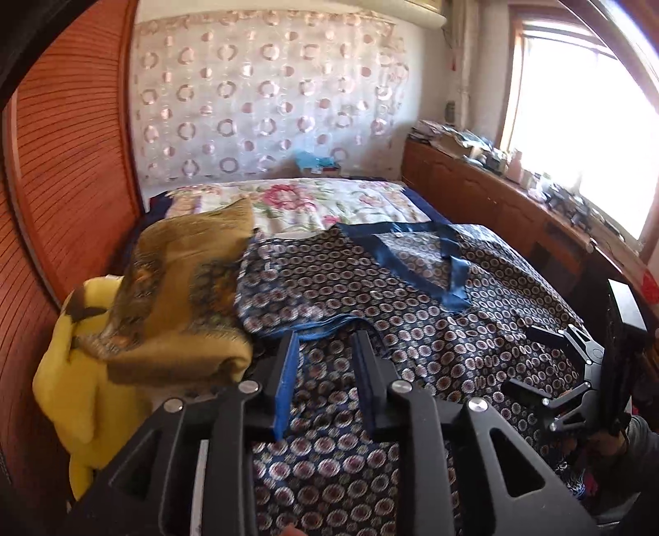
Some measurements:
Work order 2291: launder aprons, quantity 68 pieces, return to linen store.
<question>Checking: how far is the ochre printed cloth @ (x=181, y=289) from the wooden cabinet @ (x=515, y=215)?</question>
<answer>1.637 m</answer>
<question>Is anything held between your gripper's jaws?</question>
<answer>No, the jaws look open and empty.</answer>
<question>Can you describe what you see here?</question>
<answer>I see a bedroom where a dark patterned garment with blue trim is spread out on a bed, beside a mustard cloth and something yellow, with a bright window on the right.</answer>
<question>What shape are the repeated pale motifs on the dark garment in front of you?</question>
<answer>They are round.</answer>
<question>Find the distance between point (x=195, y=127) and the floral quilt @ (x=313, y=202).</question>
<answer>1.283 m</answer>
<question>Quick one: depth of the ochre printed cloth @ (x=181, y=289)?</question>
<answer>0.228 m</answer>
<question>Please report the distance between the lens and the wooden cabinet @ (x=515, y=215).</question>
<answer>1.183 m</answer>
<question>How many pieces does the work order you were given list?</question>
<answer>68 pieces</answer>
